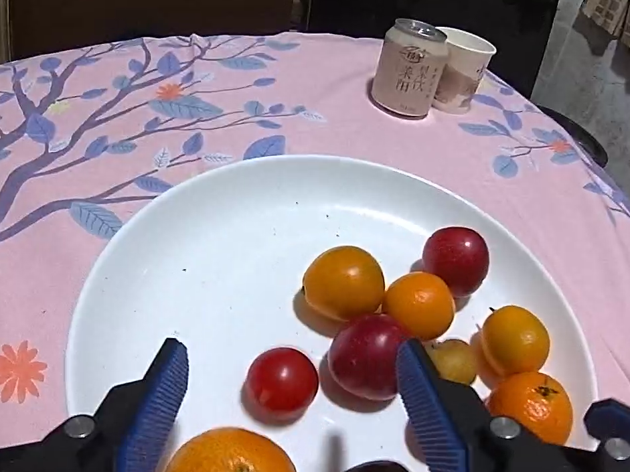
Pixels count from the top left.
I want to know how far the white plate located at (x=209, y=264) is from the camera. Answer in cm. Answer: That's 21.8 centimetres.
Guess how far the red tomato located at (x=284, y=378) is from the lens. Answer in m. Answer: Roughly 0.153 metres from the viewpoint.
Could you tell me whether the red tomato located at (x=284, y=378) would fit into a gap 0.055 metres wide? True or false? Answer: True.
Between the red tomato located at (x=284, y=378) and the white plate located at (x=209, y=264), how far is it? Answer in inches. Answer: My estimate is 3.4 inches.
